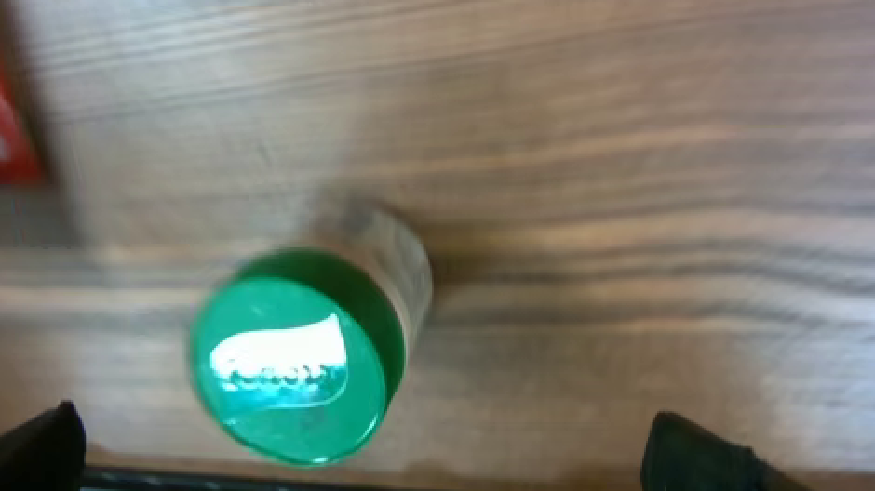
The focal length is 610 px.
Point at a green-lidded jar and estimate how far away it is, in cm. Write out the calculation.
Pixel: (304, 333)
Edge pixels: (225, 283), (403, 372)
Span in the image = √((403 - 225)² + (372 - 283)²) = 199 px
True span ≈ 5.8 cm
Distance from the camera = focal length × true span / span in the image = 610 × 5.8 / 199 = 17.8 cm
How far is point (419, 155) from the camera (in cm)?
23.4
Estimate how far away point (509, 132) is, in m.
0.223
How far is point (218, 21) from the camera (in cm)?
24.1
